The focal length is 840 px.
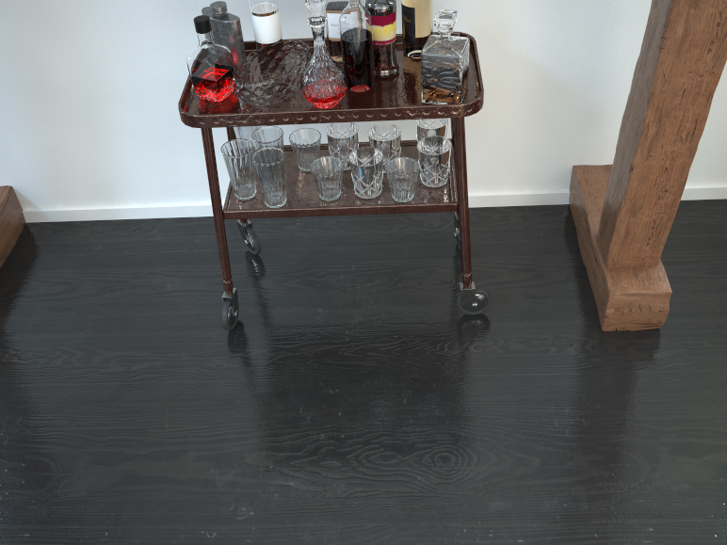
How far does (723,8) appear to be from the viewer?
5.74 ft

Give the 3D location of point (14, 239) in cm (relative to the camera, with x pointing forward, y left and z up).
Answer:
(290, 121, 11)

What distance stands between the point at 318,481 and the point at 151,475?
0.44 metres

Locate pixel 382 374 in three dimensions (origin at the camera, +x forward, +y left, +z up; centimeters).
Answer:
(235, -5, -29)

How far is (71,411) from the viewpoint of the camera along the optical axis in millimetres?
2320

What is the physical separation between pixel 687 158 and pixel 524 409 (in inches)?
30.1

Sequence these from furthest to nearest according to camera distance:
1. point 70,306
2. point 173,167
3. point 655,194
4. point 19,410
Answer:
1. point 173,167
2. point 70,306
3. point 19,410
4. point 655,194

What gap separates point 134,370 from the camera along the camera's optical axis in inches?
95.4

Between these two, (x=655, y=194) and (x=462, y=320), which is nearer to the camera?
(x=655, y=194)

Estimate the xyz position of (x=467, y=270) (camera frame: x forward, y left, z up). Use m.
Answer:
(2.38, -0.30, 0.01)

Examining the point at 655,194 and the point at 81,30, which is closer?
the point at 655,194

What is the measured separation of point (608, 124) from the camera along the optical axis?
2.68 m

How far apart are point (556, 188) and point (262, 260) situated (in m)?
1.03

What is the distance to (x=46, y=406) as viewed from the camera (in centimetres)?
234

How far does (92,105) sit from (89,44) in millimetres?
214

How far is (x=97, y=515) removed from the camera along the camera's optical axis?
6.77 ft

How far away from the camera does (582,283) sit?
2.58 m

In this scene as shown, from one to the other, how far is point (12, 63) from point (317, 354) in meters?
1.31

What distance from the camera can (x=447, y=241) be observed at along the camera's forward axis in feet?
9.10

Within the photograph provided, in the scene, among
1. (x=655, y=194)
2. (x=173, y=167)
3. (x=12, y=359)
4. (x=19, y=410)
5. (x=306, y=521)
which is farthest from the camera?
(x=173, y=167)

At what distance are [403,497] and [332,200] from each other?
816 millimetres

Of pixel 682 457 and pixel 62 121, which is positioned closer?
pixel 682 457

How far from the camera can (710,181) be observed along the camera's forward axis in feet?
9.24
